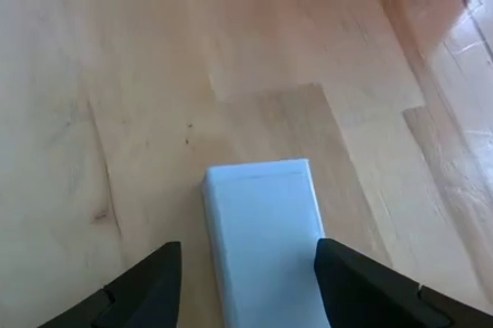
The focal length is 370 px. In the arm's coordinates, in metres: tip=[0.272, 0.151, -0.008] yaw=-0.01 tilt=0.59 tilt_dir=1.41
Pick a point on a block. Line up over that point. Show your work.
Block: pixel (268, 263)
Spot straight below the gripper: (258, 263)
Offset right in the image ~ 0.002 m
Offset up in the image ~ -0.001 m
Image right, in the arm's axes = (cos(yaw), sin(yaw)) = (cos(-0.01), sin(-0.01)) = (1.000, -0.010)
Image up, in the arm's axes = (-sin(yaw), cos(yaw)) = (0.010, 1.000)
Move = offset right * image right + offset up * image up = 0.002 * (1.000, -0.010) + (-0.001) * (0.010, 1.000) = (0.002, -0.001) m
New position = tip + move = (0.272, 0.151) + (0.002, -0.001) = (0.274, 0.150) m
Distance to move = sqrt(0.002**2 + (-0.001)**2) = 0.002 m
Lined up to begin with (within 0.02 m)? 0.002 < 0.02, so yes
